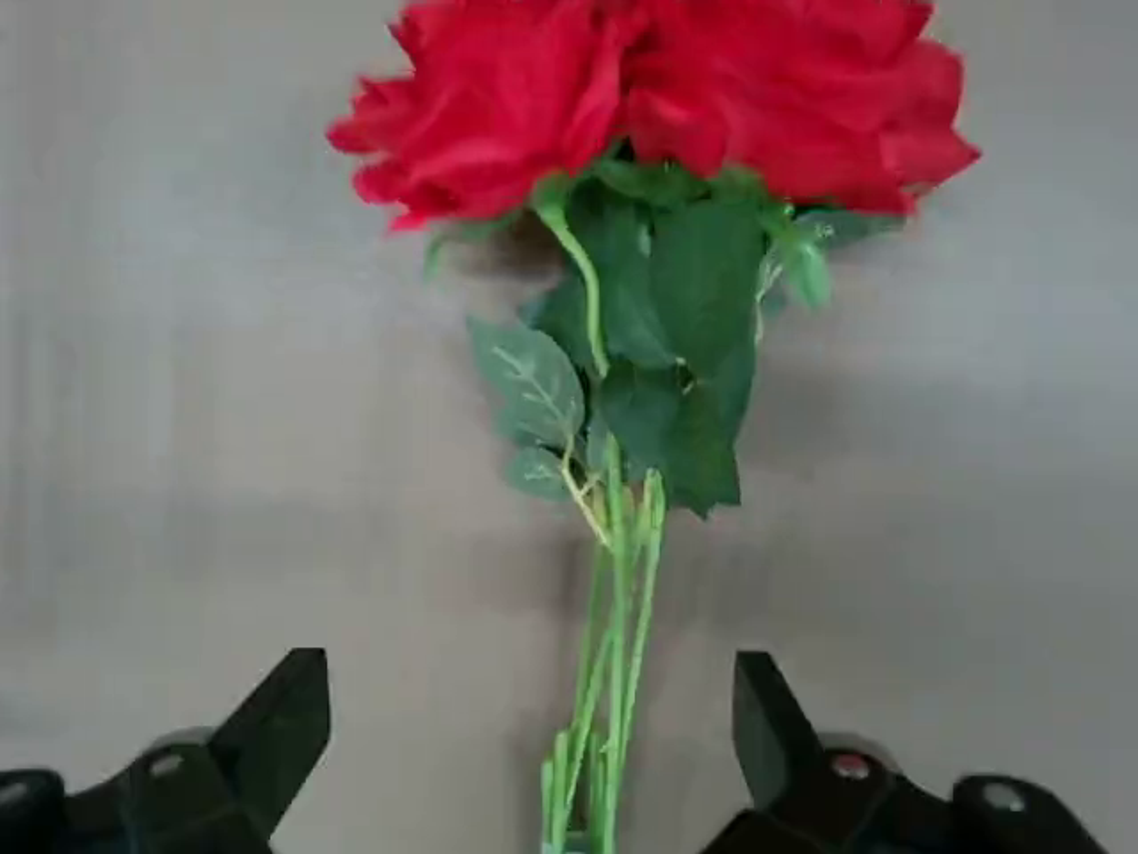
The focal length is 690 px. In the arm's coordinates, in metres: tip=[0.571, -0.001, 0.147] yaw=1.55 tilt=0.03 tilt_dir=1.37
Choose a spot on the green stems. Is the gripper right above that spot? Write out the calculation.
Green stems: pixel (607, 714)
Going straight down, the gripper lands at: (548, 509)
Offset right in the picture ≈ 0.025 m
Offset up in the picture ≈ -0.093 m
Picture right, in the arm's axes = (cos(yaw), sin(yaw)) = (cos(1.55), sin(1.55)) = (0.021, 1.000)
Picture up, in the arm's axes = (-sin(yaw), cos(yaw)) = (-1.000, 0.021)
Move = offset right · picture right + offset up · picture up = 0.025 · (0.021, 1.000) + (-0.093) · (-1.000, 0.021) = (0.094, 0.023) m
Goal = tip + move = (0.571, -0.001) + (0.094, 0.023) = (0.665, 0.022) m
Distance to move = √(0.094² + 0.023²) = 0.097 m
Lined up (within 0.02 m)? 0.097 ≥ 0.02, so no
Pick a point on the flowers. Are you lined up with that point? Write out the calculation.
Flowers: pixel (651, 107)
Going straight down, the gripper lands at: (548, 509)
Offset right in the picture ≈ 0.030 m
Offset up in the picture ≈ 0.131 m
Picture right, in the arm's axes = (cos(yaw), sin(yaw)) = (cos(1.55), sin(1.55)) = (0.021, 1.000)
Picture up, in the arm's axes = (-sin(yaw), cos(yaw)) = (-1.000, 0.021)
Move = offset right · picture right + offset up · picture up = 0.030 · (0.021, 1.000) + 0.131 · (-1.000, 0.021) = (-0.130, 0.033) m
Goal = tip + move = (0.571, -0.001) + (-0.130, 0.033) = (0.441, 0.032) m
Distance to move = √((-0.130)² + 0.033²) = 0.134 m
Lined up (within 0.02 m)? 0.134 ≥ 0.02, so no
